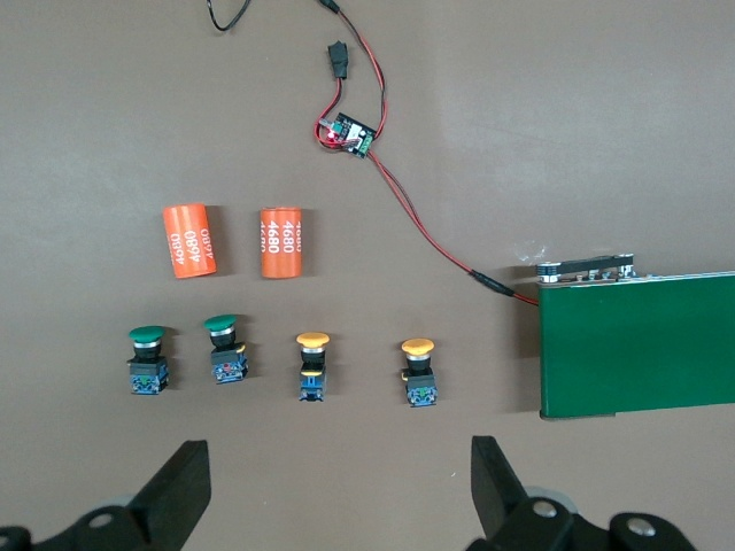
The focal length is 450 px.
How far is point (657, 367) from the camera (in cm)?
49.0
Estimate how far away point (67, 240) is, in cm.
53.6
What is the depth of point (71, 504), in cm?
58.0
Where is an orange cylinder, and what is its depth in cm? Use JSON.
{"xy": [185, 220], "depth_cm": 49.8}
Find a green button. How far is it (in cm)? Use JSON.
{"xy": [149, 333], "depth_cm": 53.2}
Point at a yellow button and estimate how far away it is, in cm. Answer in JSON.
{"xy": [307, 339], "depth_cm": 53.4}
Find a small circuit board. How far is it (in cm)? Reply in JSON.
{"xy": [348, 131], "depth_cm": 51.6}
